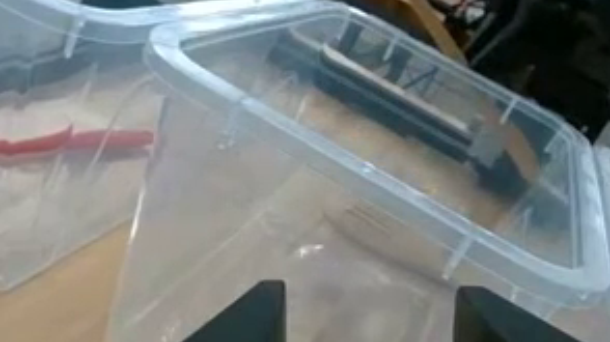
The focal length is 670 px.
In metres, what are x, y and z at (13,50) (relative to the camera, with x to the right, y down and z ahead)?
(-0.111, -0.045, 0.258)

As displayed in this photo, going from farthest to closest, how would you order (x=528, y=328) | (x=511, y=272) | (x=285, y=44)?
(x=285, y=44)
(x=511, y=272)
(x=528, y=328)

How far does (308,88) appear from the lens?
45.4cm

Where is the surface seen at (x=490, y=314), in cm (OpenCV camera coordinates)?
(2.6, 2.0, 9.1)

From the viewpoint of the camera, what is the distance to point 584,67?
0.501 metres

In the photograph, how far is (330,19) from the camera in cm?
41.3

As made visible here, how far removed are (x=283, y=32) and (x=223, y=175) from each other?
0.454ft

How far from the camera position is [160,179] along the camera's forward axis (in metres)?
0.249

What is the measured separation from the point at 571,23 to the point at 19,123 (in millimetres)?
388

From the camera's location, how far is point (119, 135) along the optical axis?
30.5cm

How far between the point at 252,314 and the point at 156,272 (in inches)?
7.41

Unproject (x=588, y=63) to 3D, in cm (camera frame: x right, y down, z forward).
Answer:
(20.9, -7.9, 49.7)

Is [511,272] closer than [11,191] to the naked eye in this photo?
Yes

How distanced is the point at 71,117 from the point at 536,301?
0.624 ft

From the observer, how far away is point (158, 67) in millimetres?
222

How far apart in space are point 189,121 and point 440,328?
110 millimetres

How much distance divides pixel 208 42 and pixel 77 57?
5.1 centimetres

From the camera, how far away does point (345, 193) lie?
214mm

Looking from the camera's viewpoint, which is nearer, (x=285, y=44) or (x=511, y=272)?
(x=511, y=272)

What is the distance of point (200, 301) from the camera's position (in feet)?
0.877

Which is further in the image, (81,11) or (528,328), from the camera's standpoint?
(81,11)

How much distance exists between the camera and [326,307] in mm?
241

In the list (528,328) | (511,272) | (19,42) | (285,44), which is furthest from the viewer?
(285,44)
